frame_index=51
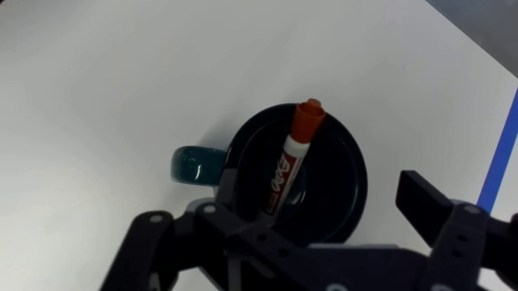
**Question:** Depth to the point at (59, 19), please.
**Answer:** 25.1 cm.

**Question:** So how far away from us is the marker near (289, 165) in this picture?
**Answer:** 20.5 cm.

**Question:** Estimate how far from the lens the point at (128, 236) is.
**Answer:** 9.8 cm.

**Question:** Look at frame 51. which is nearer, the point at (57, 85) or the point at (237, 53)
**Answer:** The point at (57, 85).

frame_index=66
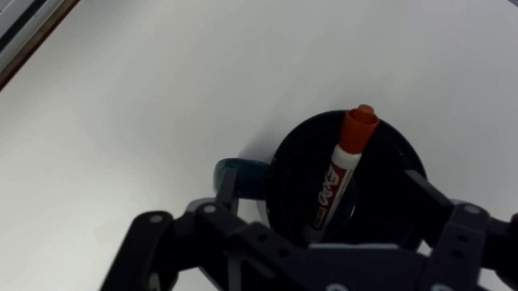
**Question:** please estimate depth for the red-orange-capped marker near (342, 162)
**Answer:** 18.0 cm.

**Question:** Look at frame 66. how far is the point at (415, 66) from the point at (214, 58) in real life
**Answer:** 20.0 cm.

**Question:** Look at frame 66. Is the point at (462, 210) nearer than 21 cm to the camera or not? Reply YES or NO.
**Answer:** YES.

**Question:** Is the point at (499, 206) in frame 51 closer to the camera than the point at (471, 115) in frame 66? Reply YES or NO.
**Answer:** NO.

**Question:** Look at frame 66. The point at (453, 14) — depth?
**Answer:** 31.2 cm.

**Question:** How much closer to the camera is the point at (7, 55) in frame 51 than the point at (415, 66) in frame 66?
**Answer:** 6.1 cm.

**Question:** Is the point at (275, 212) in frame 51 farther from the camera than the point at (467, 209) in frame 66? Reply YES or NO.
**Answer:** YES.

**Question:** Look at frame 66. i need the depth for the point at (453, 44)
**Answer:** 30.8 cm.

